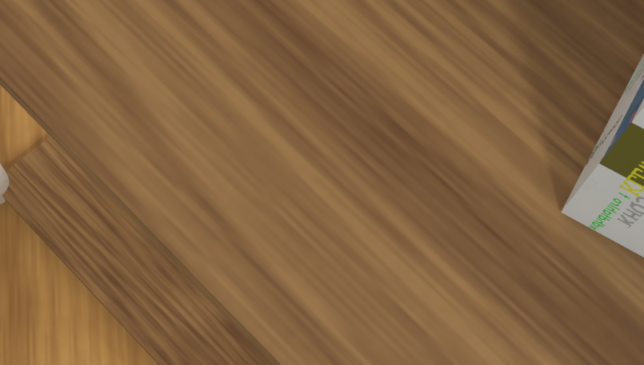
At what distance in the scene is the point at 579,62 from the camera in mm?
226

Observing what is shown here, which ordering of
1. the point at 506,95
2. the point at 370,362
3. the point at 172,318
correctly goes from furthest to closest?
the point at 172,318
the point at 506,95
the point at 370,362

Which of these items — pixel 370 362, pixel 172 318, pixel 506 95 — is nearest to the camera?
pixel 370 362

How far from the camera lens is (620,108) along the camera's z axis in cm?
20.8

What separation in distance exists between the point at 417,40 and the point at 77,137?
8.3cm

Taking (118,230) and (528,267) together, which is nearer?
(528,267)

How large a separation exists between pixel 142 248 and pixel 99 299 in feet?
0.111

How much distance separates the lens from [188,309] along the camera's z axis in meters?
0.475

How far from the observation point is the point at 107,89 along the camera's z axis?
0.217 m

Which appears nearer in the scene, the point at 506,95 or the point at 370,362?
the point at 370,362

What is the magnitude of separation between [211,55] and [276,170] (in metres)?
0.033

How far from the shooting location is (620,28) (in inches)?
9.08

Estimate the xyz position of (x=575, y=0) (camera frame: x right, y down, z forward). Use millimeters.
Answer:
(63, -45, 233)

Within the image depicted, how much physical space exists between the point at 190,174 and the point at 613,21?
11.0cm

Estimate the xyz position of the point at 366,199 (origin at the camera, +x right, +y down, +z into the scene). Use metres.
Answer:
(0.010, 0.004, 0.209)

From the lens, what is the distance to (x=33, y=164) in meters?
0.501

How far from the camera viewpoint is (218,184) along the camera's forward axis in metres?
0.209

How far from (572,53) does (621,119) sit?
42 millimetres

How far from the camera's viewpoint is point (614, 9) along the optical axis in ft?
0.764

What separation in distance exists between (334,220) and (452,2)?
65mm

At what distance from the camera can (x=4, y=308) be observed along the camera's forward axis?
1.572 feet

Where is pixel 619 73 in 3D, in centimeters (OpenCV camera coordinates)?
(7.2, -2.6, 22.6)

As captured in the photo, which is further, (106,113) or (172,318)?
(172,318)
